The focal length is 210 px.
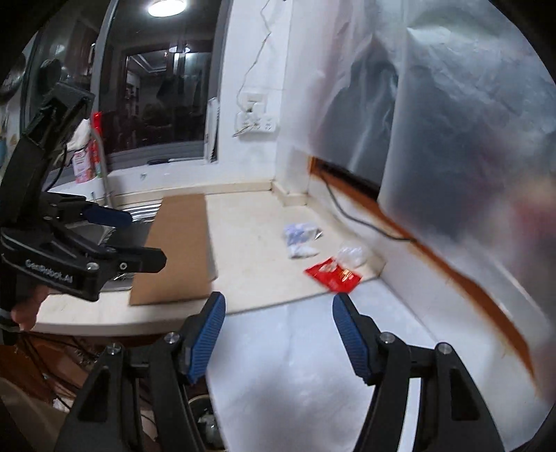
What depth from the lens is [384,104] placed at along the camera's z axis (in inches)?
12.12

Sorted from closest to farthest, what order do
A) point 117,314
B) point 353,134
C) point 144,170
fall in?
point 117,314
point 353,134
point 144,170

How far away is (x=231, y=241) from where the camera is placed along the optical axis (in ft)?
1.704

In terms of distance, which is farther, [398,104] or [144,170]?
[144,170]

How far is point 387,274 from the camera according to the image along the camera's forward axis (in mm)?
428

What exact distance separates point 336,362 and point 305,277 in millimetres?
195

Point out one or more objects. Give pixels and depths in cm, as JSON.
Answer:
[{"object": "blue-white packet", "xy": [299, 232], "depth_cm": 52.5}, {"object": "red wrapper", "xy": [332, 273], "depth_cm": 43.2}, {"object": "brown cardboard sheet", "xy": [180, 250], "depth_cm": 45.3}, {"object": "white wad", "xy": [303, 252], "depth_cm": 50.5}]

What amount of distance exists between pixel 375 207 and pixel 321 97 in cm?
31.4

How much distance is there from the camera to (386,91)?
0.963ft

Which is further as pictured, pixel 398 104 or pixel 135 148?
pixel 135 148

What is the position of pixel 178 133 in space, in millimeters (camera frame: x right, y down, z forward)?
(-402, -413, 713)

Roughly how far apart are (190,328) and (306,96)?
0.608 metres

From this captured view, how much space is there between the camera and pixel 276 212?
0.679 meters

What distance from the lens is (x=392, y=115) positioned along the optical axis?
29.9 centimetres

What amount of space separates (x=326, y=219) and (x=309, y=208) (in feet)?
0.333

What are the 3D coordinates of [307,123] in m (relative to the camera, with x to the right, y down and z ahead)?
(0.078, -0.307, 0.517)

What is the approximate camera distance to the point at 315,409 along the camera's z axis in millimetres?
210

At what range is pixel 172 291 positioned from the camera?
34.8 cm
